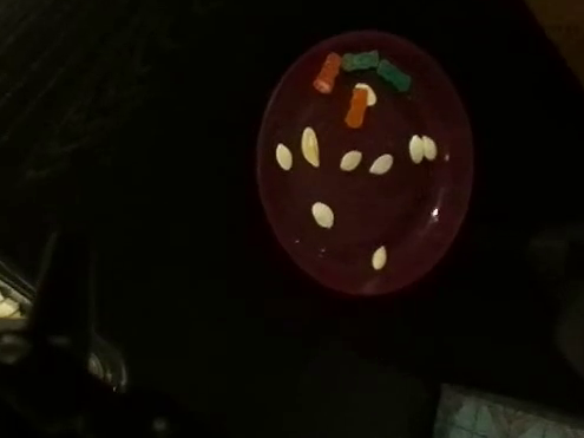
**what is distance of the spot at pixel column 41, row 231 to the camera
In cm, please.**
about 51.4 cm

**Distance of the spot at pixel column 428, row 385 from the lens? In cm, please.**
about 68.4 cm

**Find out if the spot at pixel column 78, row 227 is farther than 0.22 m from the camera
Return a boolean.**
true

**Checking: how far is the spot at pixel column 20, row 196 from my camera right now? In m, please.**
about 0.506 m

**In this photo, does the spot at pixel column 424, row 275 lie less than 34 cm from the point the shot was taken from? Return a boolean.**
false

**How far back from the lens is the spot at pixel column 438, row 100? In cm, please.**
about 65.0 cm

